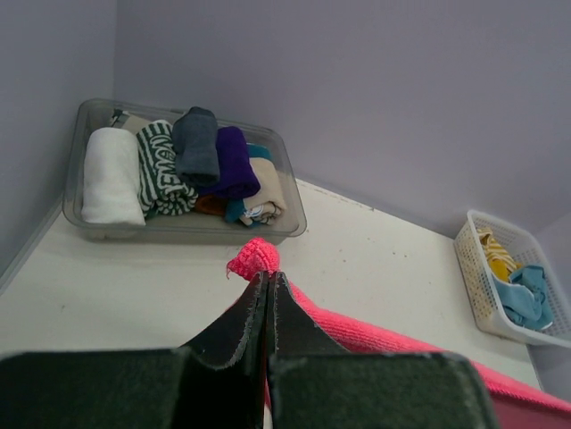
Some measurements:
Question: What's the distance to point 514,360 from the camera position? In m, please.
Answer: Its depth is about 0.831 meters.

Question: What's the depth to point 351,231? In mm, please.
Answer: Somewhere near 868 millimeters.

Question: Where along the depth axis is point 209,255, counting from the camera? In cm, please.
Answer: It's 66.9 centimeters away.

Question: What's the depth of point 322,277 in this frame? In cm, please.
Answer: 74.7 centimeters.

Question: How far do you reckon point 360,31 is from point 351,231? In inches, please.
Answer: Around 17.4 inches, point to point.

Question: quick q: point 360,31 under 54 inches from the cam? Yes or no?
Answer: yes

